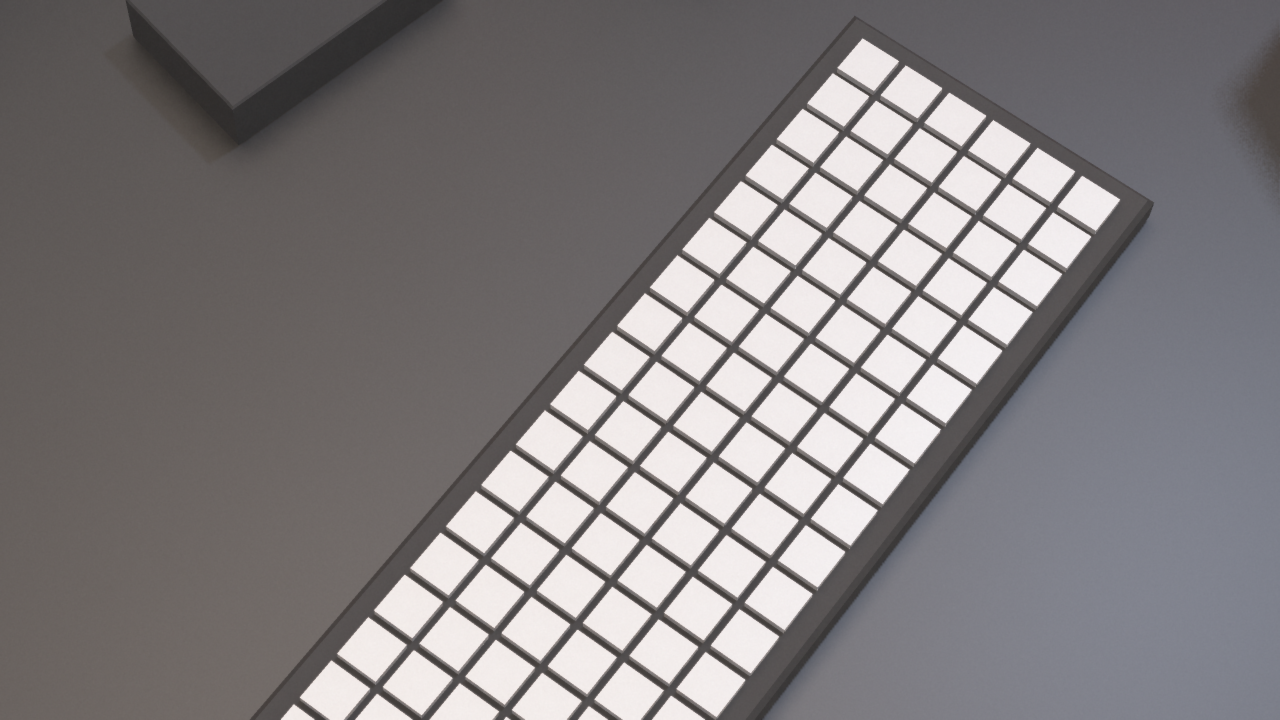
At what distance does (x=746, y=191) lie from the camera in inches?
41.67

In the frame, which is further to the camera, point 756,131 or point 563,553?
point 756,131

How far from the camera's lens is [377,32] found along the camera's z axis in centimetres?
109.3

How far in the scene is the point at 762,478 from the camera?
101.0 cm

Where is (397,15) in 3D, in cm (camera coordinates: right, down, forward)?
(-8.9, -12.6, 109.5)

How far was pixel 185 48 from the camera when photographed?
3.505 feet

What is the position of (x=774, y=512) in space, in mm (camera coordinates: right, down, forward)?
(45, 51, 1002)

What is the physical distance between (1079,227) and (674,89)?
0.157 meters

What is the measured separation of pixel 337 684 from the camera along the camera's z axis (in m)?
0.969

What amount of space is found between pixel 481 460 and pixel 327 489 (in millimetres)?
54

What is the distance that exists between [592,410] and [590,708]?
0.352 feet

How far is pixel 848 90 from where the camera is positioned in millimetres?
1079

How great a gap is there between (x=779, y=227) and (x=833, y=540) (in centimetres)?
11.9

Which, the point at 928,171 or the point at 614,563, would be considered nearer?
the point at 614,563

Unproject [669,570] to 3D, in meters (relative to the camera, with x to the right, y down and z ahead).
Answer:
(0.010, 0.070, 0.991)

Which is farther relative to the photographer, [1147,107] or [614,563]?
[1147,107]

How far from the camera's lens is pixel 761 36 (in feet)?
3.638

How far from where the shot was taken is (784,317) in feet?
3.399

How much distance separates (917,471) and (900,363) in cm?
4.0

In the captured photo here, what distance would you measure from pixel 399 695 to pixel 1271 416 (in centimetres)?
31.9

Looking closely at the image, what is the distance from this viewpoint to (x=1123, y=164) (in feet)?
3.570
